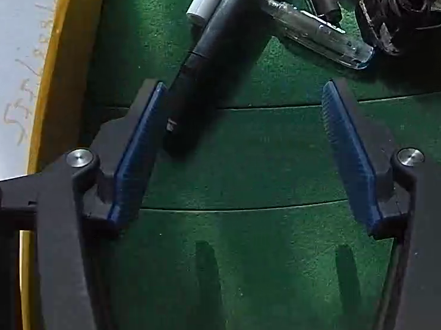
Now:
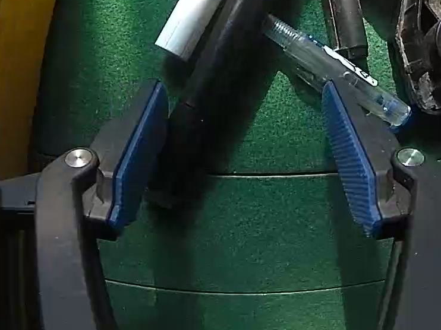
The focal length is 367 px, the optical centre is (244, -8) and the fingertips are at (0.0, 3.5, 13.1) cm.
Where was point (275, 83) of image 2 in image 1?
[270, 41]
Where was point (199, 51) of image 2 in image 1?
[209, 23]
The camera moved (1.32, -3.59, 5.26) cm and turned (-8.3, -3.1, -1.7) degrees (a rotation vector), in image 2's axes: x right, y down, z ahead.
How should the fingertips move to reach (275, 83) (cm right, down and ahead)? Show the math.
In image 1: (270, 41)
Lens distortion: small
Without the rotation = (270, 41) rotated by (8.3, 3.1, 1.7) degrees = (289, -11)
Disparity in y = -11 − 83 = -94 px
Pixels from centre = -11 − (-8) = -3 px
Depth = (focal length × move down − pixels from centre × move ahead) / disparity = (367 × (-3.59) − (-3) × 5.26) / (-94) = (-1317.53 − (-15.78)) / (-94) = -1301.75 / (-94) = 13.8 cm
Right of the camera = (x − centre x) × depth / focal length = (275 − 244) × 13.8 / 367 = 1.2 cm
Down from the camera = (y − centre y) × depth / focal length = (83 − (-8)) × 13.8 / 367 = 3.4 cm
From the fingertips = (right, down, depth) − fingertips = (1.2, 3.4, 13.8) − (0.0, 3.5, 13.1) = (1.2, -0.1, 0.7) cm
Between the fingers? maybe
